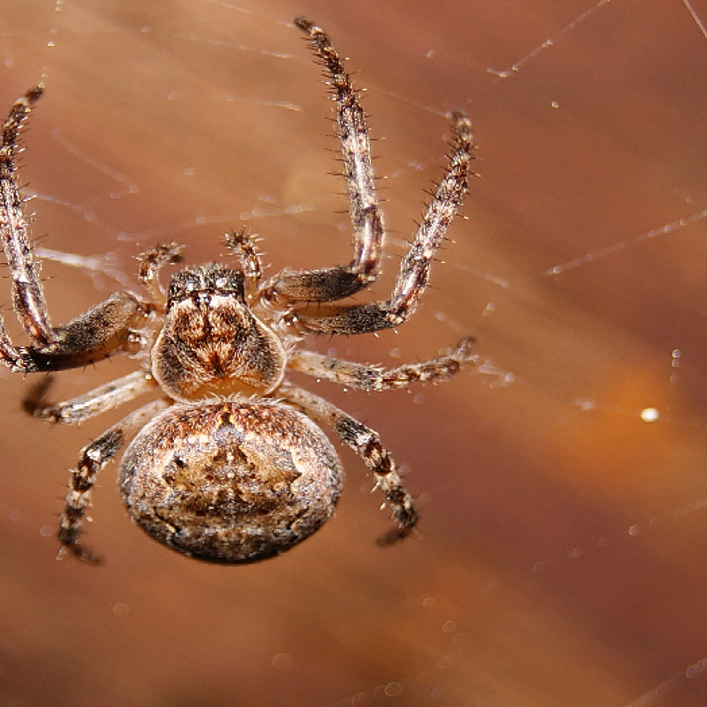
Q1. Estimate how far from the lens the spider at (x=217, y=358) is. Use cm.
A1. About 3.7 centimetres

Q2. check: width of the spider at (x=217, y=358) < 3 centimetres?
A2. Yep

